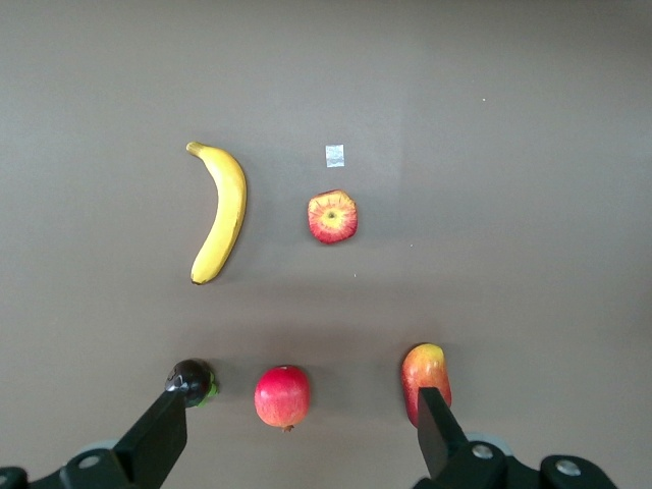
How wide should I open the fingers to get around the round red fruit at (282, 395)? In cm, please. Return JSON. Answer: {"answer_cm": 7.7}
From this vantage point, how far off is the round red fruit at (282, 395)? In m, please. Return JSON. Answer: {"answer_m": 0.513}
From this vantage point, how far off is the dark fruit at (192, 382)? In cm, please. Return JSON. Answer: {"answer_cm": 52.3}
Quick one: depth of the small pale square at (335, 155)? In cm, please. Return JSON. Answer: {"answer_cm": 54.0}
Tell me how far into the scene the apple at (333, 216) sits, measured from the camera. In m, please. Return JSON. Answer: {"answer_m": 0.491}
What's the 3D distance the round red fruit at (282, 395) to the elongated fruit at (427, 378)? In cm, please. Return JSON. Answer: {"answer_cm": 19.3}
